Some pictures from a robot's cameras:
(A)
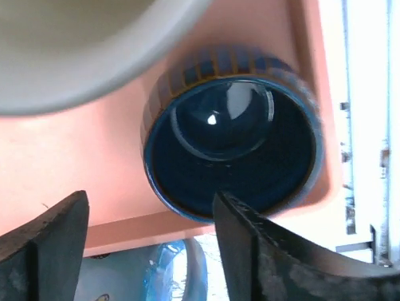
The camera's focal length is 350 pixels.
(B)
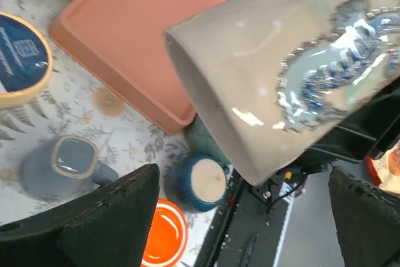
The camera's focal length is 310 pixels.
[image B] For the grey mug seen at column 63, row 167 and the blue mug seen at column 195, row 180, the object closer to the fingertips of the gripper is the grey mug.
